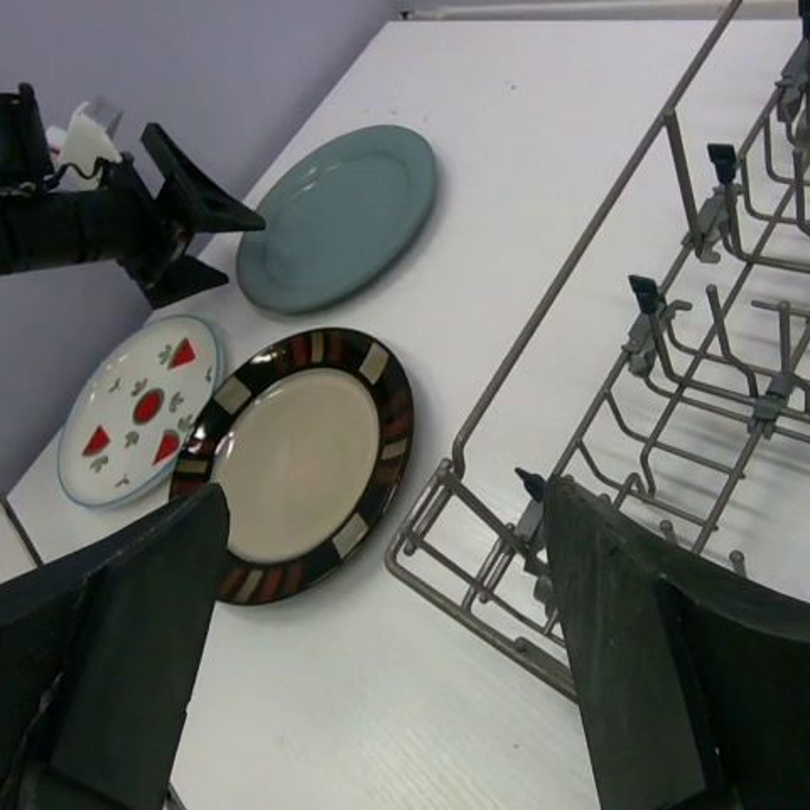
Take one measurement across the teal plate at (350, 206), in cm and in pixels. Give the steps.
Actual span ≈ 21.8 cm
Opposite edges: (243, 292), (429, 149)
Span in the image = √((429 − 243)² + (292 − 149)²) = 235 px
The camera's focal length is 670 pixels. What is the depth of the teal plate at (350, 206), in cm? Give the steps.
Distance = focal length × actual span ÷ span in the image = 670 × 21.8 ÷ 235 = 62.2 cm
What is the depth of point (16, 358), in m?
0.686
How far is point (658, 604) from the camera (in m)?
0.083
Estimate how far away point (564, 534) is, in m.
0.133
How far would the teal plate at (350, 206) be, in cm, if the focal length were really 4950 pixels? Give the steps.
Distance = focal length × actual span ÷ span in the image = 4950 × 21.8 ÷ 235 = 459.2 cm
